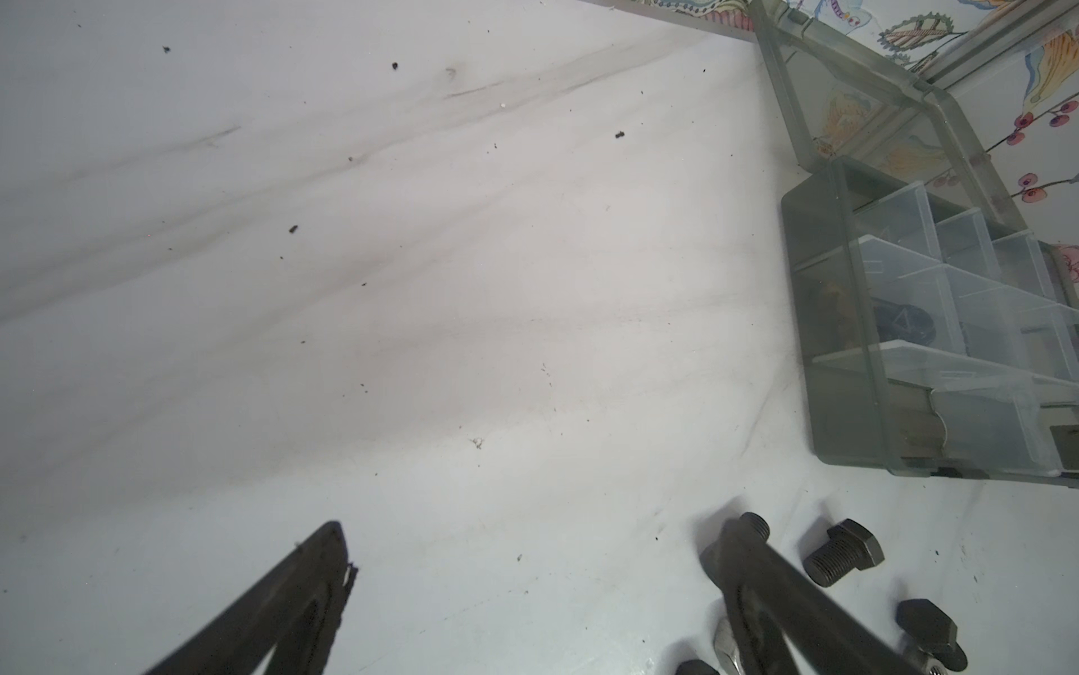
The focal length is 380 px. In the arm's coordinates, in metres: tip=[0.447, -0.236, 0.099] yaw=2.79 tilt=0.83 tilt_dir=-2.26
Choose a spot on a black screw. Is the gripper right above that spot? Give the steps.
Black screw: at (852, 549)
Where the gripper would land: (469, 503)
Gap right in the picture ≈ 0.219 m
Gap up in the picture ≈ -0.029 m
Picture right, in the arm's axes = (cos(yaw), sin(yaw)) = (cos(2.79), sin(2.79)) = (-0.939, 0.344)
Picture up, in the arm's axes = (-sin(yaw), cos(yaw)) = (-0.344, -0.939)
Move = gap right · picture right + gap up · picture up = 0.219 · (-0.939, 0.344) + (-0.029) · (-0.344, -0.939) = (-0.196, 0.103) m
New position = tip + move = (0.447, -0.236) + (-0.196, 0.103) = (0.251, -0.133) m
Length of the move = √((-0.196)² + 0.103²) = 0.221 m
Lined up (within 0.02 m)? 0.221 ≥ 0.02, so no
